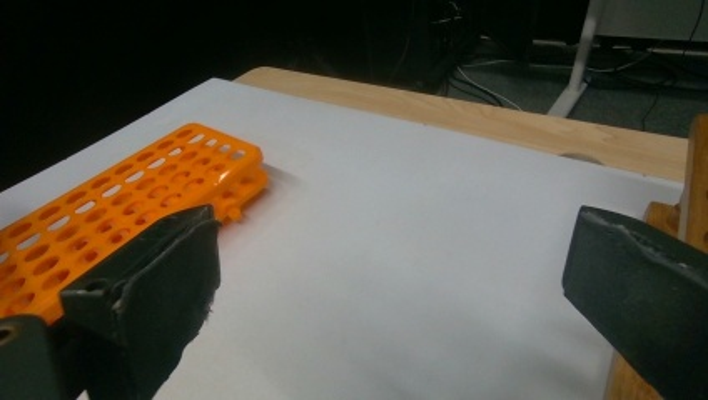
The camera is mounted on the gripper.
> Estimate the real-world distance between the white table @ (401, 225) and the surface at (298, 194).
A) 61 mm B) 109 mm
B
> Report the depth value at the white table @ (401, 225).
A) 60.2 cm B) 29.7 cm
B
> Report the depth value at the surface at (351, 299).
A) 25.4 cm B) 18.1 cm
A
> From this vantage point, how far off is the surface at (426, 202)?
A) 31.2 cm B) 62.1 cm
A
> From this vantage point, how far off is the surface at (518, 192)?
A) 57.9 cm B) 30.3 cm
B
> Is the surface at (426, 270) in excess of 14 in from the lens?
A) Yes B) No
B
